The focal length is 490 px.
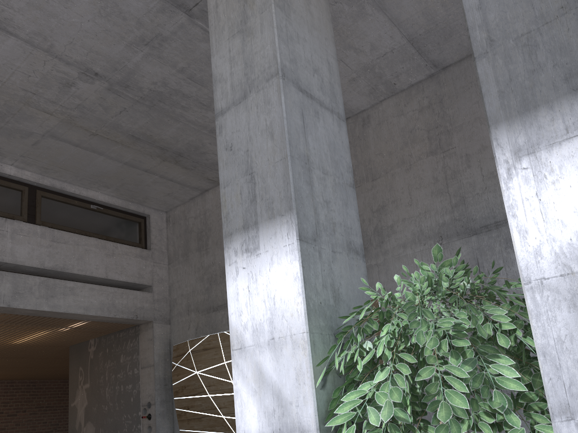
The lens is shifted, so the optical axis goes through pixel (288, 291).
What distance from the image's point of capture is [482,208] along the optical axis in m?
4.88

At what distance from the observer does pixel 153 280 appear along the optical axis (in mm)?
7723

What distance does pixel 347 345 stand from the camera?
1.73 meters

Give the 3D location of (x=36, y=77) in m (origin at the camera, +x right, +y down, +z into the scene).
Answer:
(-2.48, -2.10, 4.87)

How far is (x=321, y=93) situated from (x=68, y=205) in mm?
5739

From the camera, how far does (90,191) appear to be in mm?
7210

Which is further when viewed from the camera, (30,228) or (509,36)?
(30,228)

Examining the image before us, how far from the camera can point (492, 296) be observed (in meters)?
1.70

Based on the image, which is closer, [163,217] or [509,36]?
[509,36]

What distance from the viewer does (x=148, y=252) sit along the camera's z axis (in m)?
7.77

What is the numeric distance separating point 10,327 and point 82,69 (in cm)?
398

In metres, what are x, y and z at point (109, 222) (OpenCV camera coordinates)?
(-2.71, -1.03, 7.46)

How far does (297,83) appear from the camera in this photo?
7.05ft

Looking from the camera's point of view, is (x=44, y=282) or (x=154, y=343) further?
(x=154, y=343)

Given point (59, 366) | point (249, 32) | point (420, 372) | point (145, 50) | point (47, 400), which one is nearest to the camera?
point (420, 372)

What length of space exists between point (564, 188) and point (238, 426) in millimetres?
1387

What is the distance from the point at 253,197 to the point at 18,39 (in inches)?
146

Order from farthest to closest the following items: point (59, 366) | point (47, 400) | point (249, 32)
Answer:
point (47, 400) > point (59, 366) > point (249, 32)

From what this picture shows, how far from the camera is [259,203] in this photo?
2.04m

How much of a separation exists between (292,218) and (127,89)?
410cm

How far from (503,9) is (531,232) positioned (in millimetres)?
694

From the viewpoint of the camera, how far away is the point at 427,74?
540 cm

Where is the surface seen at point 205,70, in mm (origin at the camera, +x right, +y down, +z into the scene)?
(-842, -2231, 5008)
